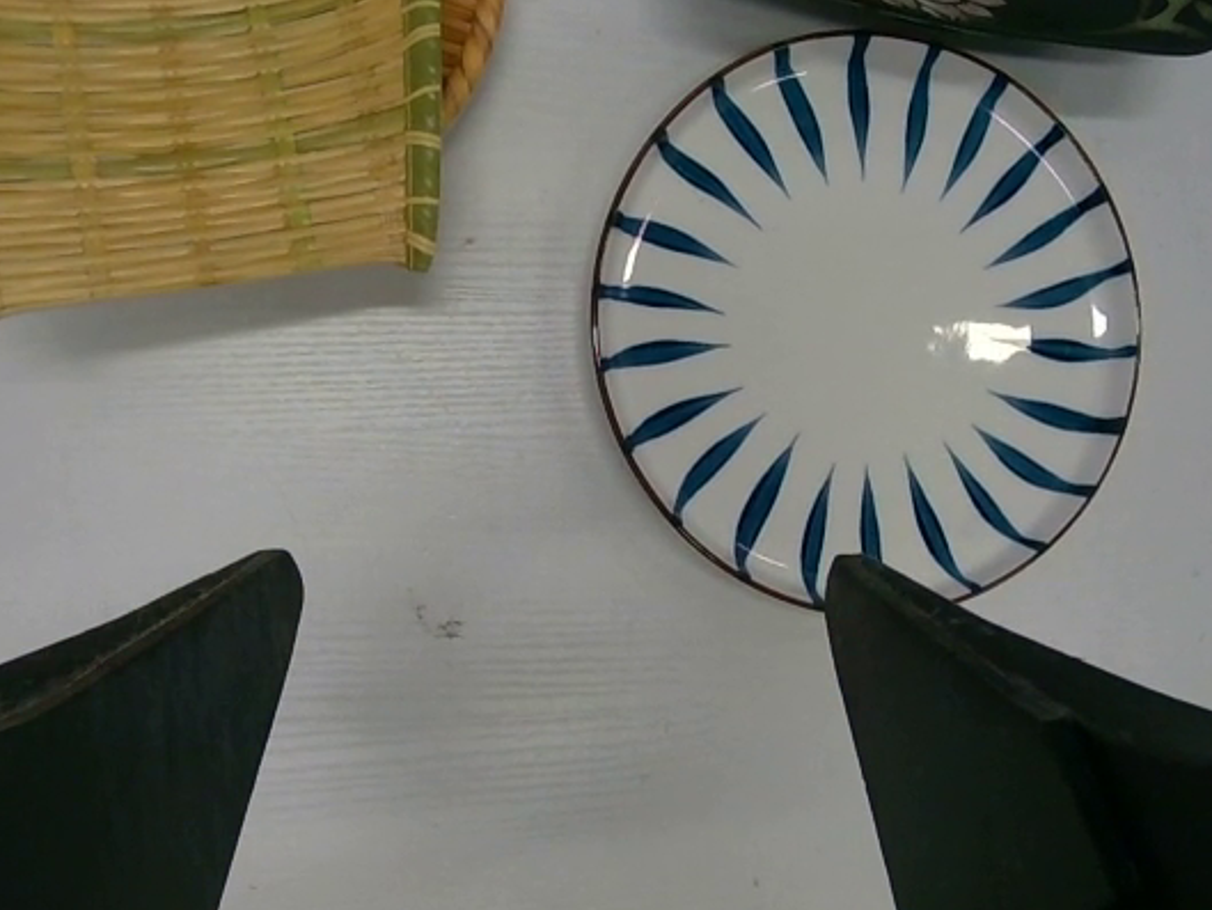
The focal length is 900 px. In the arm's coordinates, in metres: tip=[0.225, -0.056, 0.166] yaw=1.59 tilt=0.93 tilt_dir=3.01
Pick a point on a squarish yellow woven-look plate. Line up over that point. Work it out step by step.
Squarish yellow woven-look plate: at (134, 97)
Spot straight below the gripper: (494, 531)
Gap right in the image: about -0.104 m
Gap up in the image: about 0.122 m
Image right, in the arm's axes = (cos(yaw), sin(yaw)) = (cos(1.59), sin(1.59)) = (-0.019, 1.000)
Image up, in the arm's axes = (-sin(yaw), cos(yaw)) = (-1.000, -0.019)
Move = gap right * image right + gap up * image up = -0.104 * (-0.019, 1.000) + 0.122 * (-1.000, -0.019) = (-0.120, -0.106) m
Goal = tip + move = (0.225, -0.056) + (-0.120, -0.106) = (0.105, -0.162) m
Distance to move = sqrt((-0.120)^2 + (-0.106)^2) = 0.160 m
Lined up to begin with (within 0.02 m)? 0.160 >= 0.02, so no
